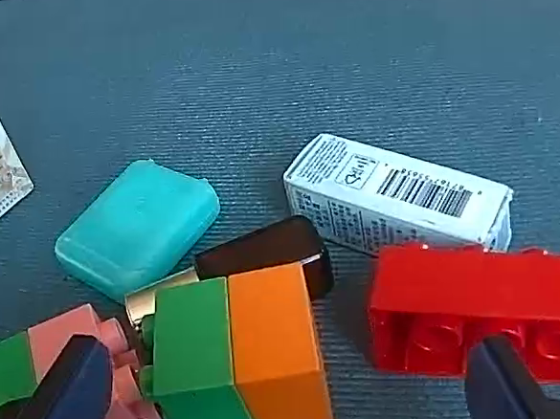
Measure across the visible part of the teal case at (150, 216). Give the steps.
Real span ≈ 4.9 cm
Edges: (87, 283), (189, 176)
Span in the image = sqrt((189 - 87)^2 + (283 - 176)^2) = 148 px
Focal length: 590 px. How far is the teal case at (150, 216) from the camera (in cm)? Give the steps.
Distance from the camera = focal length * real span / span in the image = 590 * 4.9 / 148 = 19.5 cm
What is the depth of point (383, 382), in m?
0.149
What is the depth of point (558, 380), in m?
0.136
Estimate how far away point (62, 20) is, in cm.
37.1
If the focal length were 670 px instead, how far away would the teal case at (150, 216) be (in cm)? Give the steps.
Distance from the camera = focal length * real span / span in the image = 670 * 4.9 / 148 = 22.2 cm
